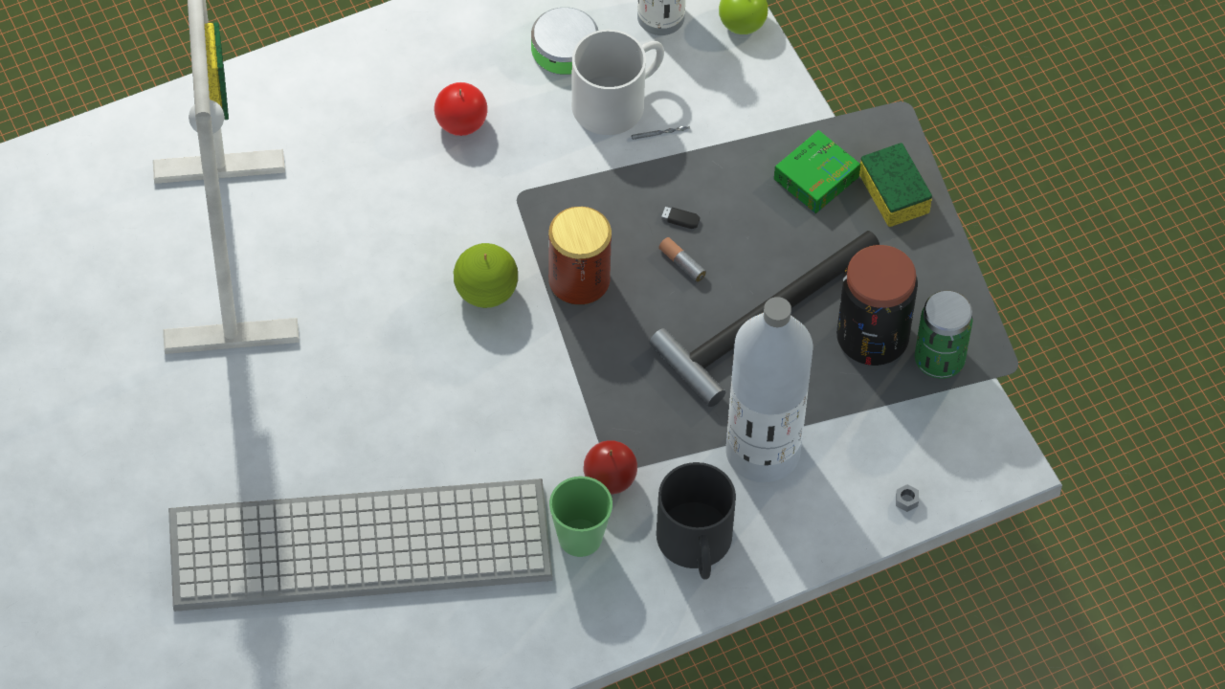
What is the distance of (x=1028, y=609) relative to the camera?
532.9 centimetres

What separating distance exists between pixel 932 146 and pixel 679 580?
1545mm

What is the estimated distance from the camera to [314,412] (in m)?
4.47

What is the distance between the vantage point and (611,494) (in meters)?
4.40

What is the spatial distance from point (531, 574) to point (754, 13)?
0.82 metres

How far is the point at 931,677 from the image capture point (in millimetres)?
5271

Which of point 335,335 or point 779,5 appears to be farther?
point 779,5

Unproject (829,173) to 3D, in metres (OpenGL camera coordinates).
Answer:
(0.264, 0.208, -4.630)

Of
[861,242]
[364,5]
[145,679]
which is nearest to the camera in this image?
[145,679]

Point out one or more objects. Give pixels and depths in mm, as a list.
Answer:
- keyboard (359,544): 4366 mm
- hammer (724,339): 4507 mm

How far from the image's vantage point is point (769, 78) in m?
4.74

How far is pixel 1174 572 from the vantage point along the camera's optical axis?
5.36m

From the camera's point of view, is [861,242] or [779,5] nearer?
[861,242]

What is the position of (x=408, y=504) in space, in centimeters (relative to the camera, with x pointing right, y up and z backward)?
(-23.6, -18.5, -439.1)

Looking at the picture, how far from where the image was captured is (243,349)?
4.52m

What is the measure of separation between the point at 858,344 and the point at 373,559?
63.0 cm

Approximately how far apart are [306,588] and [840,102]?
1732 mm

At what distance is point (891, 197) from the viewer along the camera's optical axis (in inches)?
181.22
